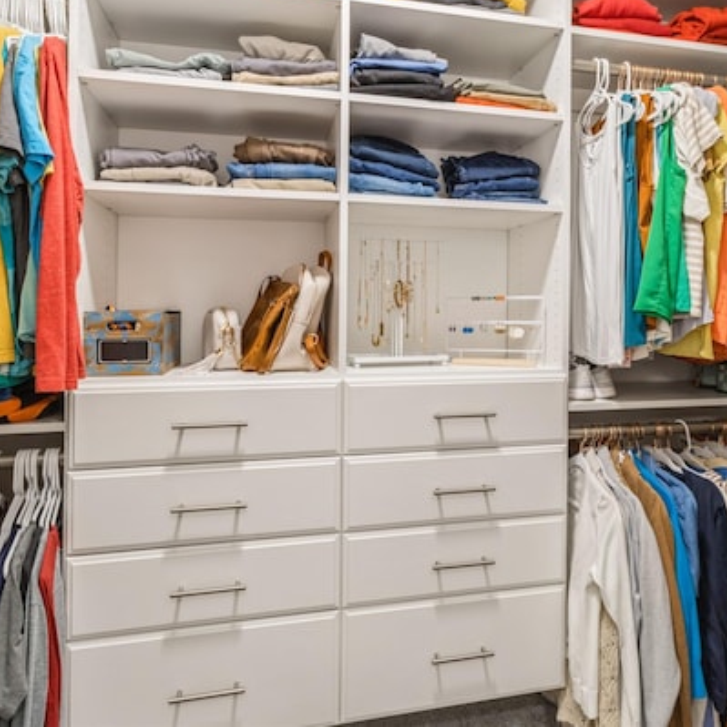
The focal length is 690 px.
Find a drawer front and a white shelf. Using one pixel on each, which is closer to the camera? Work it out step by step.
Drawer front: at (201, 583), depth ≈ 157.5 cm
White shelf: at (212, 104), depth ≈ 173.5 cm
Compare the depths: 157.5 < 173.5
Answer: drawer front
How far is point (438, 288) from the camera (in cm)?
212.1
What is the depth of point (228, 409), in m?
1.582
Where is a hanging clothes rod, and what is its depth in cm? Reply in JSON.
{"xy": [675, 75], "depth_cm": 193.2}
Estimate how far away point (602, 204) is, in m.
1.799
